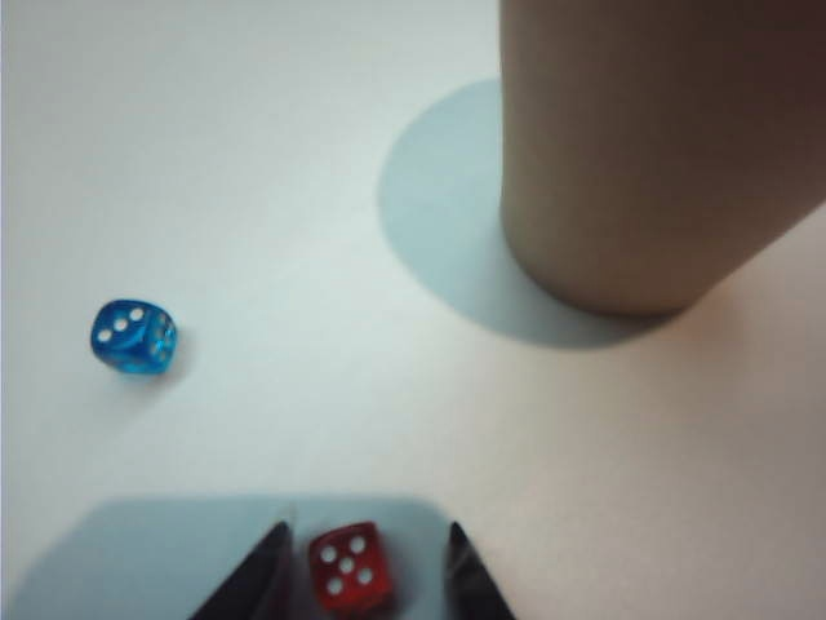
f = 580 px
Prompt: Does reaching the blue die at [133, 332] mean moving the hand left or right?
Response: left

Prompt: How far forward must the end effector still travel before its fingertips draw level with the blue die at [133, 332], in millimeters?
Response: roughly 30 mm

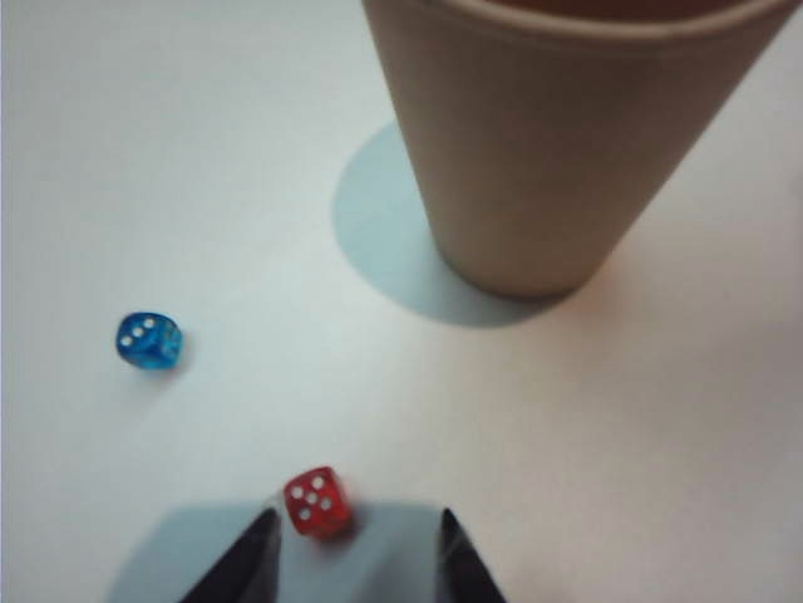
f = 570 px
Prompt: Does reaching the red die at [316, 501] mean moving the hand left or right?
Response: left

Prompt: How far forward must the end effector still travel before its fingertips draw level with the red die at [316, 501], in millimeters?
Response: roughly 24 mm

